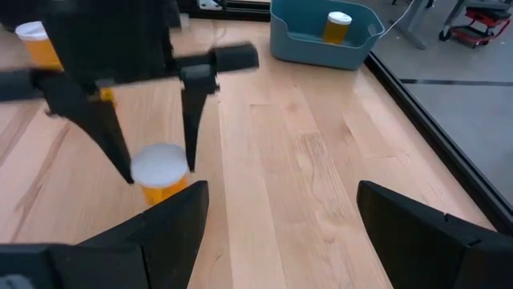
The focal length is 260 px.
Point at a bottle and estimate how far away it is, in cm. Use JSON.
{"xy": [339, 19], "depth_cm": 48.4}
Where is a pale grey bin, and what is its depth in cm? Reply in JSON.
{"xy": [298, 15], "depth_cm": 54.4}
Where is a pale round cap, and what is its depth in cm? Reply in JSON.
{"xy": [159, 164], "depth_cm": 21.2}
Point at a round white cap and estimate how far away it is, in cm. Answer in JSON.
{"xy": [30, 32], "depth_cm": 33.9}
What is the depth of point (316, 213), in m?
0.279
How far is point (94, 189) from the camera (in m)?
0.268
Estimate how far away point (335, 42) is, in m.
0.515
